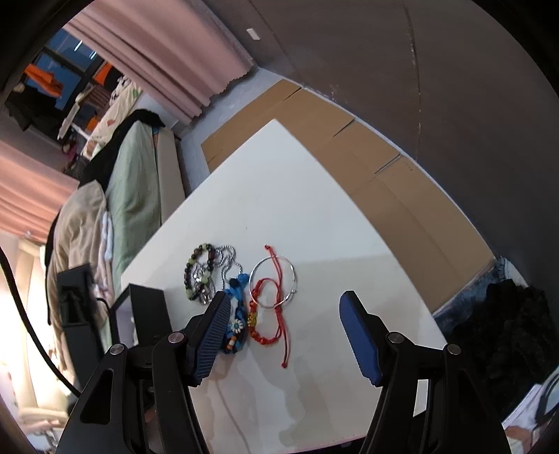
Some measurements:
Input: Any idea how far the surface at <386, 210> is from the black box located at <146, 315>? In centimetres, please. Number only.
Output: 64.4
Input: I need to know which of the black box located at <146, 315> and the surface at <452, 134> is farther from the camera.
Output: surface at <452, 134>
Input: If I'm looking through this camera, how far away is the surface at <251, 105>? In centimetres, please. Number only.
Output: 111.3
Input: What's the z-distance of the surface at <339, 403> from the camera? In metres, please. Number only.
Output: 0.136
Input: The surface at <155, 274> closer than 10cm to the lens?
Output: no
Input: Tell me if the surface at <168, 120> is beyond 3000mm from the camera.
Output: no
